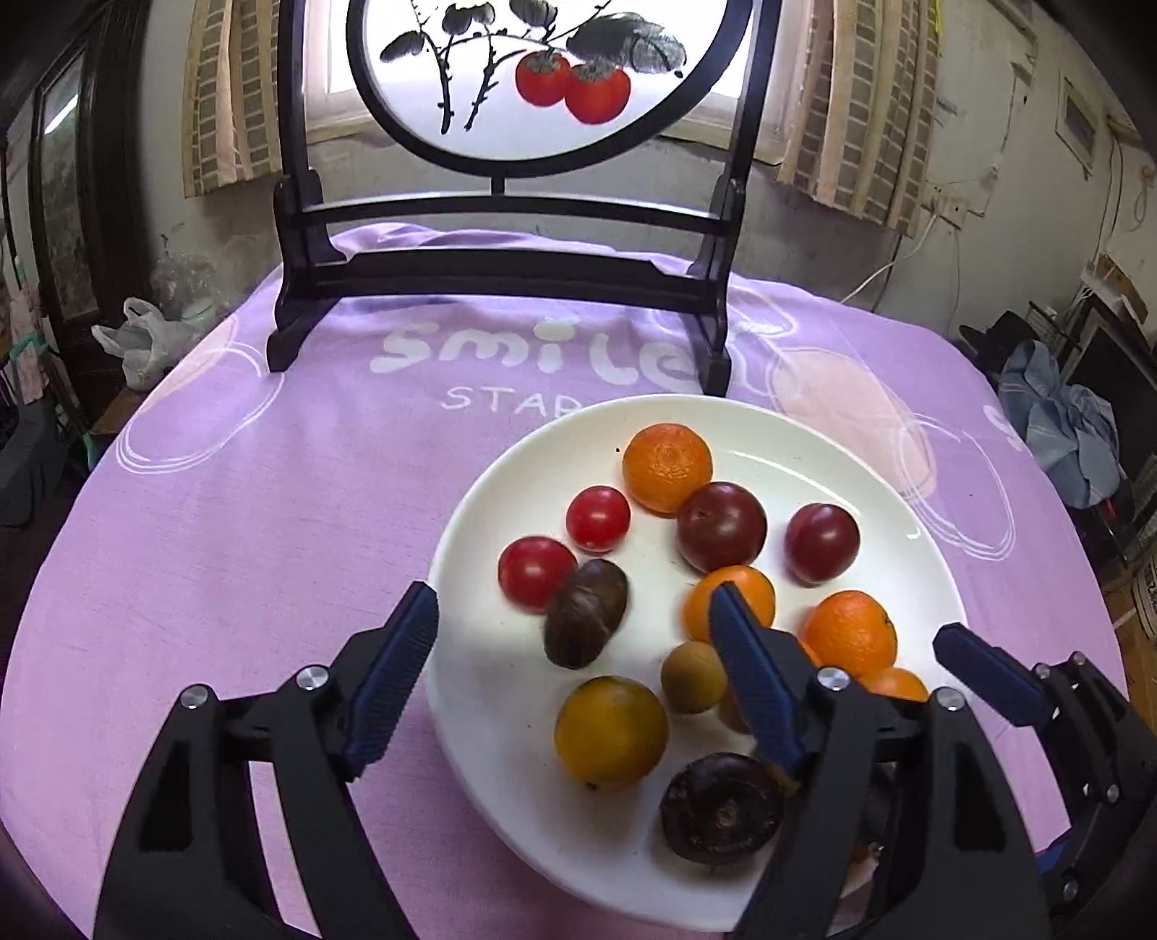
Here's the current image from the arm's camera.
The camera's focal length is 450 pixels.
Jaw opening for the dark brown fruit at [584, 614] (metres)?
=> 0.026 metres
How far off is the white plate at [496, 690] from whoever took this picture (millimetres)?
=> 152 millimetres
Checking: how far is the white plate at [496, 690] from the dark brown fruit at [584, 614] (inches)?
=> 1.8 inches
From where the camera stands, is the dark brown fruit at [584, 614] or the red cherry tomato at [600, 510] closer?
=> The dark brown fruit
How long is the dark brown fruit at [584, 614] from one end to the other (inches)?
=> 1.7 inches
